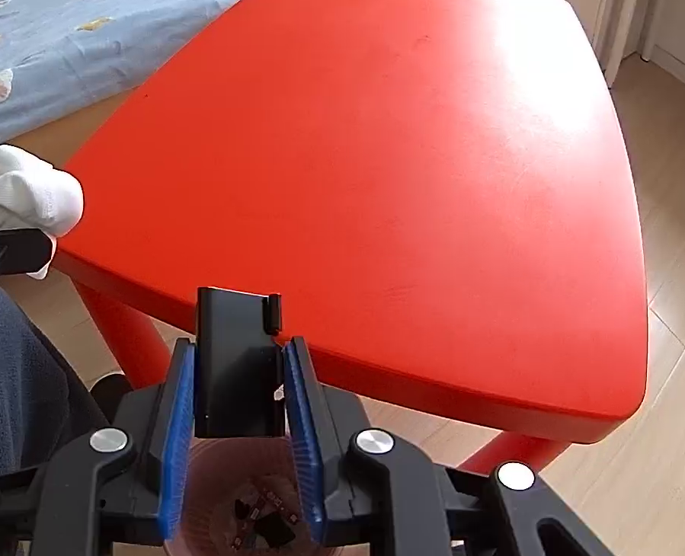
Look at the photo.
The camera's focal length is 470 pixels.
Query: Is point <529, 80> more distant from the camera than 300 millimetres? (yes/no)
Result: Yes.
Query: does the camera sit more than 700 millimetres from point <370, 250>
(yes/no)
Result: No.
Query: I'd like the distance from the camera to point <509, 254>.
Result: It's roughly 331 millimetres from the lens.
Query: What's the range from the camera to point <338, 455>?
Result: Maybe 81 millimetres.
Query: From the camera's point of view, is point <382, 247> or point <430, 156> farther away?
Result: Point <430, 156> is further away.
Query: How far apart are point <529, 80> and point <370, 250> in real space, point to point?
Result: About 319 millimetres, straight-line.
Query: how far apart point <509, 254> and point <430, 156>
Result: I'd say 115 millimetres.
